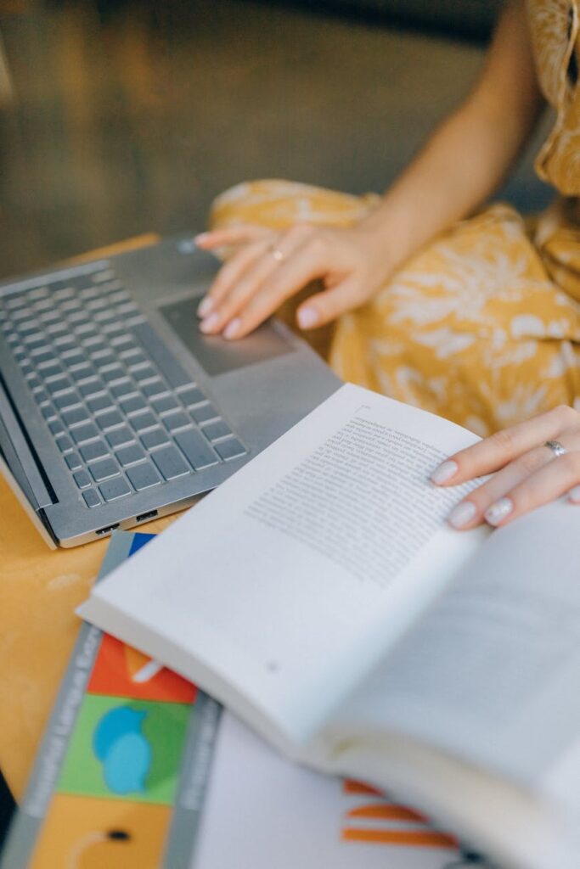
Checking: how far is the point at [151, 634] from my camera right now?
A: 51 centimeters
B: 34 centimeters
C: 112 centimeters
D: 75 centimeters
A
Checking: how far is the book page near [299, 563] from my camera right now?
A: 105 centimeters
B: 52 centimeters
B
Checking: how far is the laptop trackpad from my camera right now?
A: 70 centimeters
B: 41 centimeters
A
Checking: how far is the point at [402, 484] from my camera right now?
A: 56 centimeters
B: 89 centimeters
A
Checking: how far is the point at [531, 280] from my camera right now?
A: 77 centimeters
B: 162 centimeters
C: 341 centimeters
A
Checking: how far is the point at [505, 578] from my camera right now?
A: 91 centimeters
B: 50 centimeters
B
